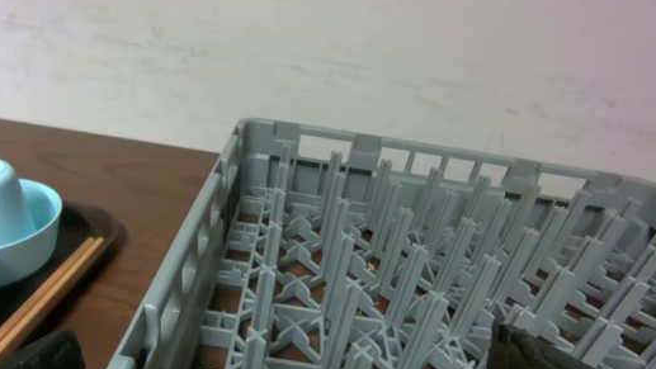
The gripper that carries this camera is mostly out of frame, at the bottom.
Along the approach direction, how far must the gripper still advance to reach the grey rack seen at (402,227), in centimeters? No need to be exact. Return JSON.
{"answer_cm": 25}
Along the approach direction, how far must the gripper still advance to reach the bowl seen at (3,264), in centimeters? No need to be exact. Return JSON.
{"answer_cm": 20}
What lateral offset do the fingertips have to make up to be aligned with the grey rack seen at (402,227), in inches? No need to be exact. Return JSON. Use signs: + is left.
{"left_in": -4}
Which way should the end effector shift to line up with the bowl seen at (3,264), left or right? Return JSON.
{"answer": "left"}
